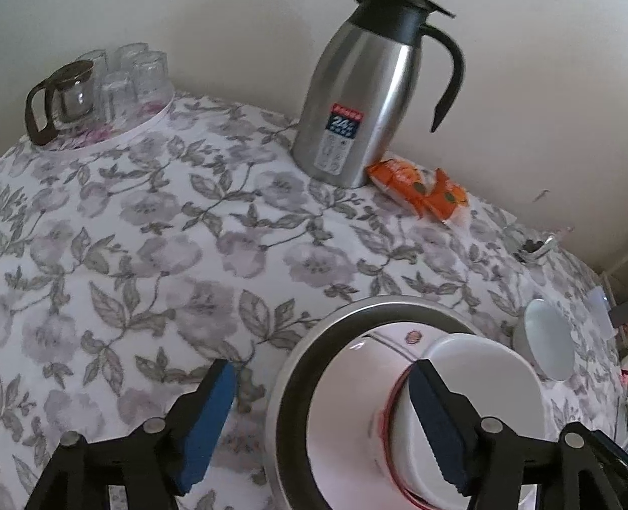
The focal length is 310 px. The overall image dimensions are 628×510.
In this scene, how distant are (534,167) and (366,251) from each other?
414 mm

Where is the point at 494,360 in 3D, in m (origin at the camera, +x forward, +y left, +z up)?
(0.162, -0.114, -0.064)

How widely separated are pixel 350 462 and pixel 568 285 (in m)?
0.559

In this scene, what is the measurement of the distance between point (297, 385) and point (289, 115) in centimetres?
45.1

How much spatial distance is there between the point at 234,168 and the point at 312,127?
11.4 cm

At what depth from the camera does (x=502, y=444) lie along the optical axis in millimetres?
57

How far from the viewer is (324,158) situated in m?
0.380

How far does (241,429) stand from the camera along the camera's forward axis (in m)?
0.215

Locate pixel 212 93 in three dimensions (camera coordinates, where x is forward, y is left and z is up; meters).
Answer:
(0.501, 0.189, 0.306)

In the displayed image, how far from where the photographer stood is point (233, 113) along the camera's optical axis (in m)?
0.467

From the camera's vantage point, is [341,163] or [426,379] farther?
[341,163]

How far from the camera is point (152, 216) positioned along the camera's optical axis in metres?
0.312

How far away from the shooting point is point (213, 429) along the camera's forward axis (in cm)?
8.0

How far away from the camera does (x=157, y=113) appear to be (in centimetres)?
41.6

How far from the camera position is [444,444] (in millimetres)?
72

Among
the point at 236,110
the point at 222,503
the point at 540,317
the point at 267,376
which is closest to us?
the point at 222,503

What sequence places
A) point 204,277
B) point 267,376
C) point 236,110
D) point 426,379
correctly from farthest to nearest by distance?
point 236,110 > point 204,277 > point 267,376 > point 426,379

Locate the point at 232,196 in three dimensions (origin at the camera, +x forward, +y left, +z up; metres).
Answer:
(0.357, 0.097, 0.071)

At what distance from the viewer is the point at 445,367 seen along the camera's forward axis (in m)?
0.160

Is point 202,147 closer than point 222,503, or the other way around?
point 222,503

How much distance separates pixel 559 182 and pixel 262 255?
58.6 cm

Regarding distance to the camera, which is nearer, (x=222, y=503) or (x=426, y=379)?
(x=426, y=379)

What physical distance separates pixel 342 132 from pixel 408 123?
8.21 inches
